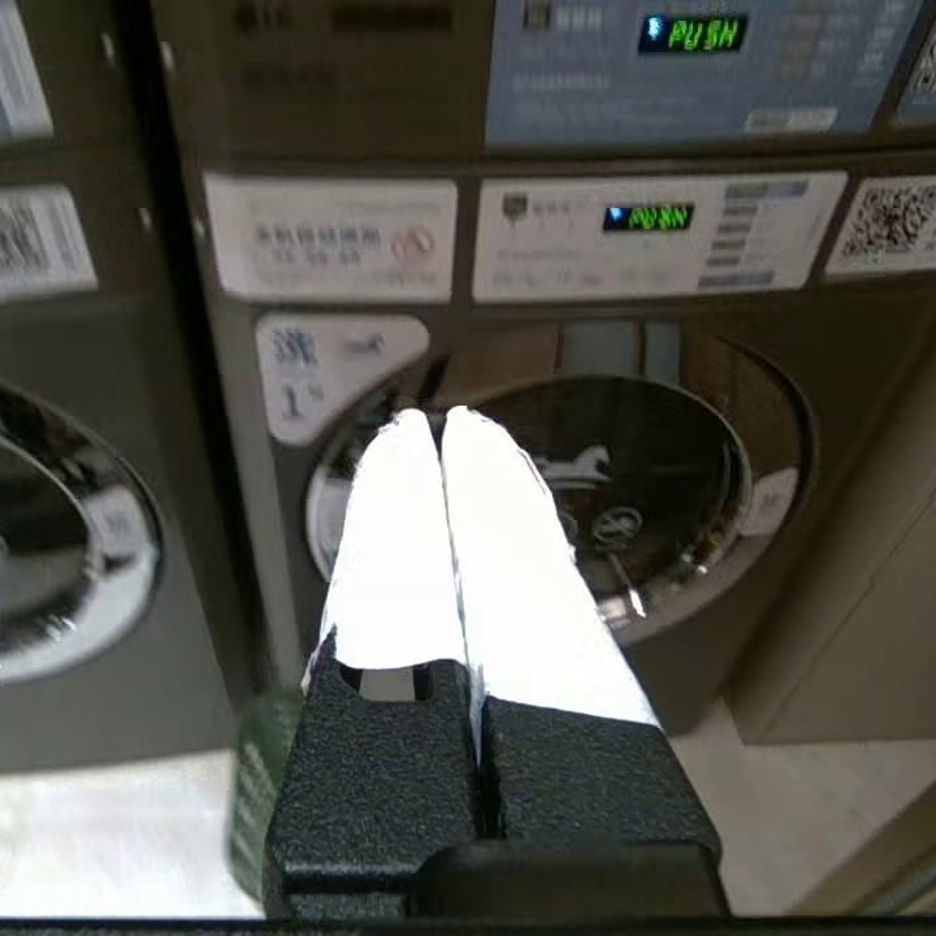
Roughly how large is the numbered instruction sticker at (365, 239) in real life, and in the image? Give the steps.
Physical size: about 19.2 cm
Edges: (211, 236), (452, 242)
Apparent size = sqrt((452 - 211)^2 + (242 - 236)^2) = 241 px
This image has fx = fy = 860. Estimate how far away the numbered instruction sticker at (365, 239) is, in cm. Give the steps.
Depth = focal length * physical size / apparent size = 860 * 19.2 / 241 = 68.5 cm
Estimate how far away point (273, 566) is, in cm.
101.1
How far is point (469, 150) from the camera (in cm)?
61.0
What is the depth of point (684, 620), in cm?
108.3
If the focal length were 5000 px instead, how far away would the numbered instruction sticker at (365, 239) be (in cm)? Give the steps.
Depth = focal length * physical size / apparent size = 5000 * 19.2 / 241 = 398.3 cm
